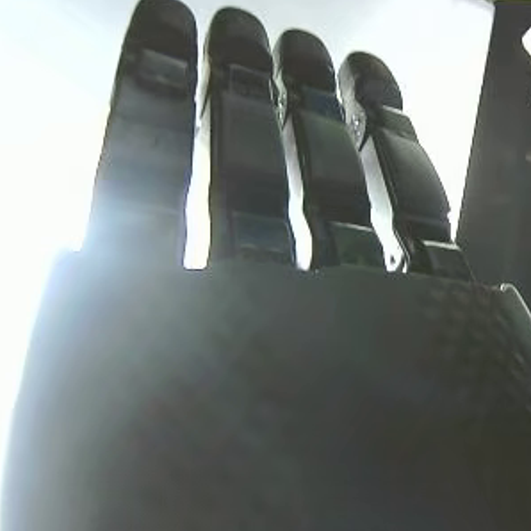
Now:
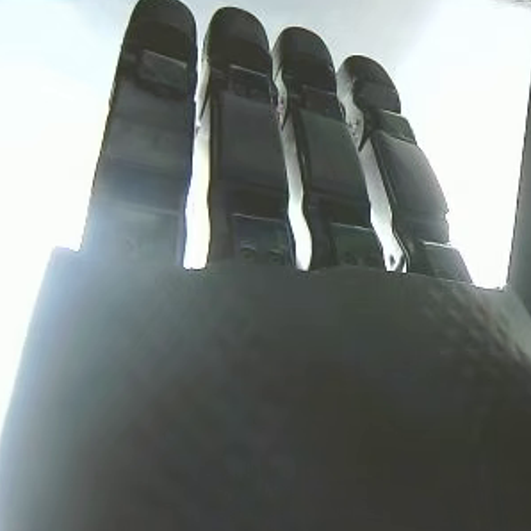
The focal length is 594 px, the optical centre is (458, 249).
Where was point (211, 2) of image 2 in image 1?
out of view
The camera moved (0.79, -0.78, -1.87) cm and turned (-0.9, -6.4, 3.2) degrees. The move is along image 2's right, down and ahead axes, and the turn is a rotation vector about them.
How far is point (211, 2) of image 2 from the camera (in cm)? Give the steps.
Same point in image 1: out of view, so can't triangulate
Depth by eye: about 42.3 cm
